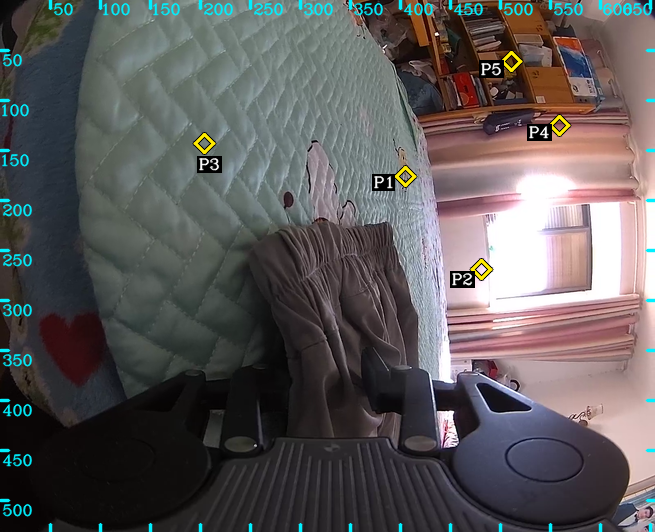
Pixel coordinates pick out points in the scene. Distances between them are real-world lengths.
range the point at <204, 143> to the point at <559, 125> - 2.72 meters
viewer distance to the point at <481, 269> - 2.42 meters
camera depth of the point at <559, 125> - 1.68 meters
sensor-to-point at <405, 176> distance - 0.57 meters
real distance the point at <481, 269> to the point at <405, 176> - 2.18 meters
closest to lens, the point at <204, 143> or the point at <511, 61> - The point at <204, 143>
